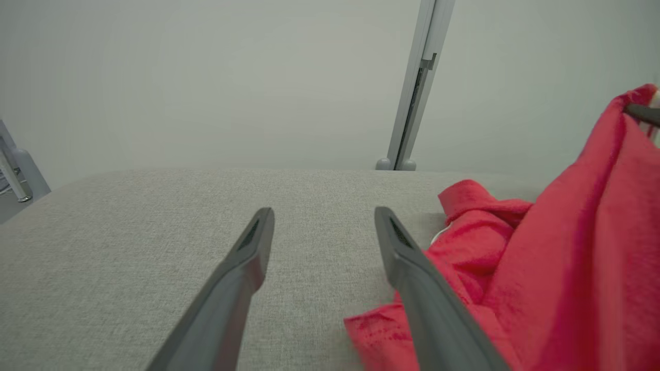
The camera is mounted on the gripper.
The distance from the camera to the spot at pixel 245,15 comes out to 50.7cm.
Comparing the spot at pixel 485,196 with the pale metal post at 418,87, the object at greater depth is the pale metal post at 418,87.
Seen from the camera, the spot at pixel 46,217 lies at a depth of 24.8cm.
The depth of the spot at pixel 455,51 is 56.6cm.
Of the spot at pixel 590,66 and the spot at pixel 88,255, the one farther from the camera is the spot at pixel 590,66.
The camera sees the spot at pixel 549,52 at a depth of 57.1cm.
